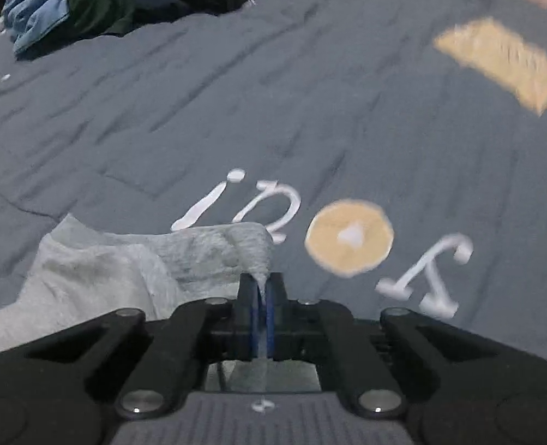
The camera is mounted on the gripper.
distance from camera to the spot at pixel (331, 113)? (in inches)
Roughly 13.9 inches.
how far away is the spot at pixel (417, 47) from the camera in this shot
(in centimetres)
Maybe 45.1 centimetres.
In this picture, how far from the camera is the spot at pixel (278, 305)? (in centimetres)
The depth is 10.6 centimetres.
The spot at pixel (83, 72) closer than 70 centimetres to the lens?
yes
